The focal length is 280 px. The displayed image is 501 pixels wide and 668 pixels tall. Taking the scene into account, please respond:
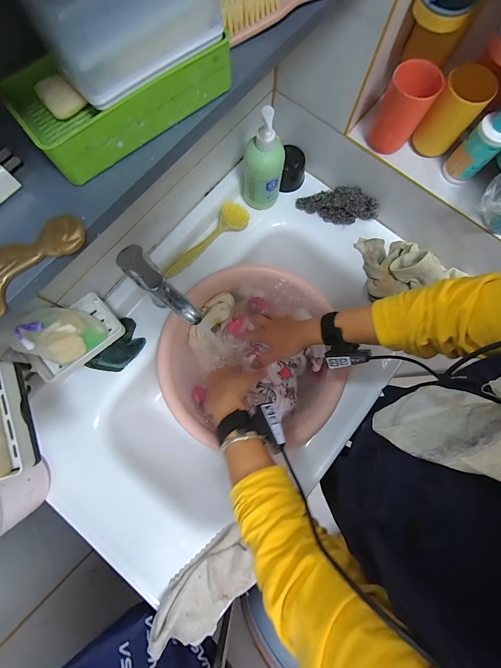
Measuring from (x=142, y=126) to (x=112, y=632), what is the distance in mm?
628

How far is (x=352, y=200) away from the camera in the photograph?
52.4cm

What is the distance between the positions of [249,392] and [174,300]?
0.733 ft

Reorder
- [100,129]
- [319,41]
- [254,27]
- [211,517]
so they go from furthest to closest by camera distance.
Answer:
[211,517], [319,41], [254,27], [100,129]

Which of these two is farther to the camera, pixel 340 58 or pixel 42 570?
pixel 42 570

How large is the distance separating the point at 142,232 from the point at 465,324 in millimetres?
488

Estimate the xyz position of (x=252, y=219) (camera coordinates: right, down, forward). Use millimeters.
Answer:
(5, -239, 583)

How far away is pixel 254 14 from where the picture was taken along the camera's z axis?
0.27 meters

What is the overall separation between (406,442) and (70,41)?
37.5 cm

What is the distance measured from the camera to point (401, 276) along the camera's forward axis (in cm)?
54.3

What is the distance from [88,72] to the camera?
0.634ft

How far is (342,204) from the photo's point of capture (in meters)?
0.53

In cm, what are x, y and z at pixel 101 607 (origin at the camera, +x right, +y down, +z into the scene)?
(-26.2, 47.9, 49.2)

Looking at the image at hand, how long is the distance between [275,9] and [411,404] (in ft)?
1.31

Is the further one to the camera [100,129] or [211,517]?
[211,517]

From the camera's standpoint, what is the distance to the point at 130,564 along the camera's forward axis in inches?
18.00

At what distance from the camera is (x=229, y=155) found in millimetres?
532

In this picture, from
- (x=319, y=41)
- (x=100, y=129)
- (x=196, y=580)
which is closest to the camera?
(x=100, y=129)

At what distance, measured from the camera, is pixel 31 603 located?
430mm

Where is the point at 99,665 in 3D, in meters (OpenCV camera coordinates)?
(-0.188, 0.414, 0.350)

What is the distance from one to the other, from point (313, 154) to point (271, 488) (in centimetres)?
59.3

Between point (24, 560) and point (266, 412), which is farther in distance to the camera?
point (24, 560)

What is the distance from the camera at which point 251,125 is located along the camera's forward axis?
0.53 m
